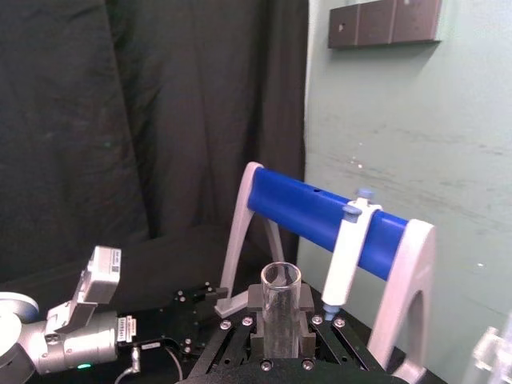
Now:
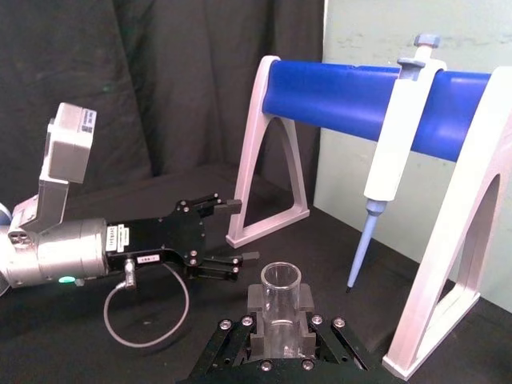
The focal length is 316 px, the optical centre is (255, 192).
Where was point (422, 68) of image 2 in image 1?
[359, 214]
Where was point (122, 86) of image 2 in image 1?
[126, 163]
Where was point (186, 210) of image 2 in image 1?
[182, 299]
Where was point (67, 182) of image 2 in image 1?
[96, 303]
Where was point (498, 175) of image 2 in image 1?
[421, 290]
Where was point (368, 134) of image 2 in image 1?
[327, 245]
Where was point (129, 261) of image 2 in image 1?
[135, 349]
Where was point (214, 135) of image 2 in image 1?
[207, 199]
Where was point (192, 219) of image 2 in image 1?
[187, 309]
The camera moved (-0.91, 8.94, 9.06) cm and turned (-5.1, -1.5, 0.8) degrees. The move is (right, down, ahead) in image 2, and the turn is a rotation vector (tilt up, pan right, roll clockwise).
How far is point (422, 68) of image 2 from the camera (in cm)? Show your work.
Same point in image 1: (359, 214)
Lens distortion: small
Corrected for the turn = (359, 214) rotated by (5.1, 1.5, -0.8) degrees = (368, 184)
Shift in y = 184 - 68 = 116 px
Pixels from centre = 184 - 192 = -8 px
Depth = (focal length × move down - pixels from centre × move ahead) / shift = (316 × 8.94 - (-8) × 9.06) / 116 = (2825.04 - (-72.48)) / 116 = 2897.52 / 116 = 25.0 cm
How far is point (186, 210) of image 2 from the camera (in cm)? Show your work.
Same point in image 1: (182, 299)
Lens distortion: small
Corrected for the turn = (182, 299) rotated by (5.1, 1.5, -0.8) degrees = (194, 269)
Shift in y = 269 - 210 = 59 px
Pixels from centre = 269 - 192 = 77 px
Depth = (focal length × move down - pixels from centre × move ahead) / shift = (316 × 8.94 - 77 × 9.06) / 59 = (2825.04 - 697.62) / 59 = 2127.42 / 59 = 36.1 cm
